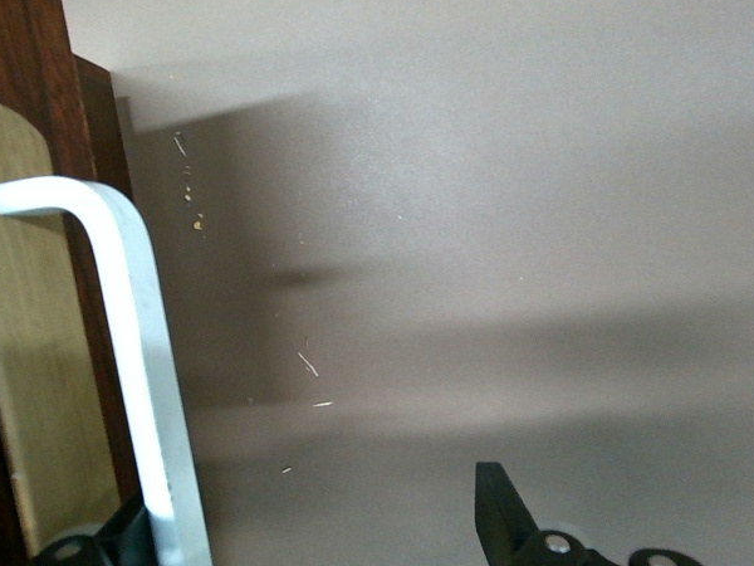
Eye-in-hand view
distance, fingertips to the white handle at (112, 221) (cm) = 10.5
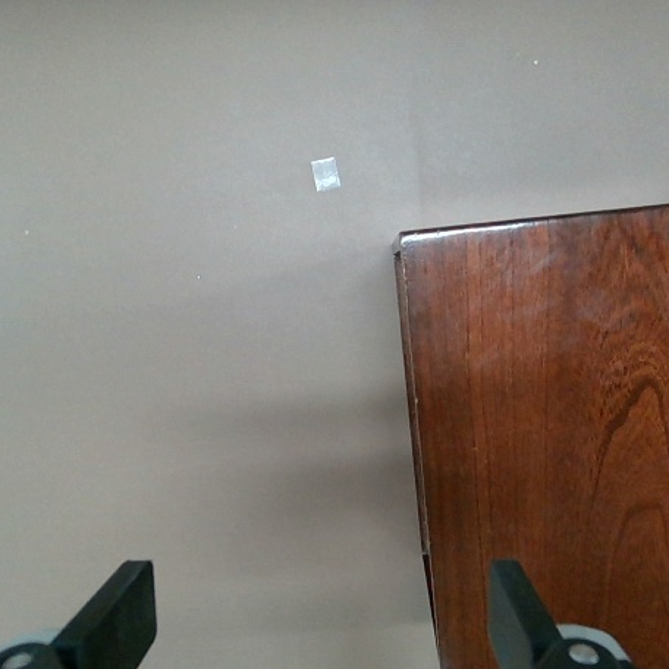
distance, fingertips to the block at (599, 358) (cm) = 28.3
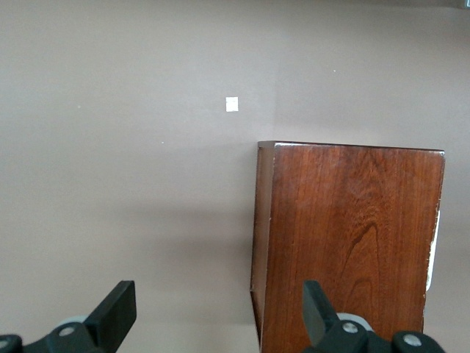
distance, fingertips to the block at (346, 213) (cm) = 31.2
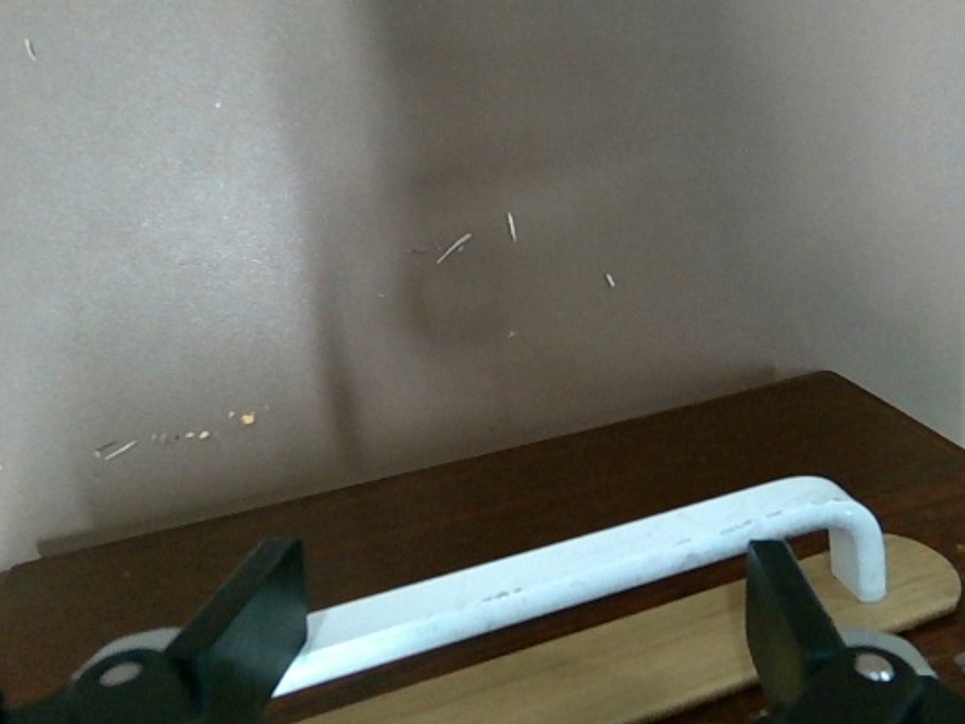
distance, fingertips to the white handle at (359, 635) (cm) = 3.7
